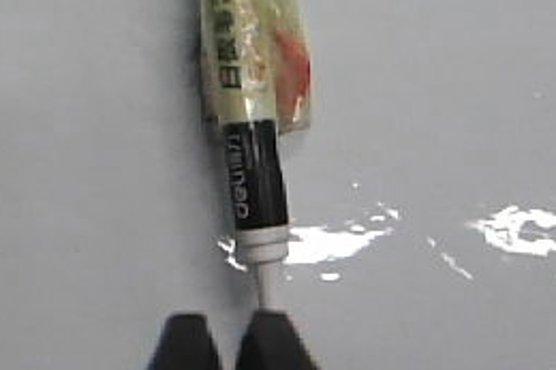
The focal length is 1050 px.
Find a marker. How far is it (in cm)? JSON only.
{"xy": [232, 26], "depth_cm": 27.0}
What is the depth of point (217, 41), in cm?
27.2
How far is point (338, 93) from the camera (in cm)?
29.6
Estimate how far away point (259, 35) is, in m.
0.271
